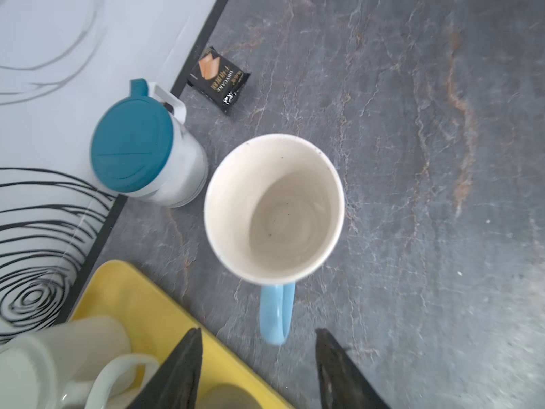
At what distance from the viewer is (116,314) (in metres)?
0.248

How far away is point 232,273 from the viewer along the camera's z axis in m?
0.235

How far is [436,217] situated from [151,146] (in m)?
0.252

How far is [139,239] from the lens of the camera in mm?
265

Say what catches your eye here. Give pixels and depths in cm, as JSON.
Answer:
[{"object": "blurred white mug", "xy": [50, 353], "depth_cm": 17.3}]

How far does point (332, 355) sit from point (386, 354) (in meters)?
0.157

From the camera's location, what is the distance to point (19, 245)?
236 mm

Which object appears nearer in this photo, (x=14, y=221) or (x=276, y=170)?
(x=276, y=170)

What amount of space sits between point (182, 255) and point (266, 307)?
153 mm

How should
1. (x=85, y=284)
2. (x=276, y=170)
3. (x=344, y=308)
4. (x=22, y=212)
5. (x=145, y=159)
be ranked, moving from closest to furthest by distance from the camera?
(x=276, y=170), (x=145, y=159), (x=344, y=308), (x=22, y=212), (x=85, y=284)

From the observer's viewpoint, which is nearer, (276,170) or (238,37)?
(276,170)

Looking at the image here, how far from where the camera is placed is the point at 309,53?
0.871 feet

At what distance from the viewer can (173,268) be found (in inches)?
9.78

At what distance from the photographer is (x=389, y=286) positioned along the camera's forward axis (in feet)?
0.669

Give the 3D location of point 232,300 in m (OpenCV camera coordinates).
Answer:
(-0.041, 0.091, 0.228)

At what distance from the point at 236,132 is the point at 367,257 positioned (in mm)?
185

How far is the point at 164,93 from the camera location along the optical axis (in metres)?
0.235

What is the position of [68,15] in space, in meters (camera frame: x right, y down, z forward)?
(-0.193, -0.167, 0.207)
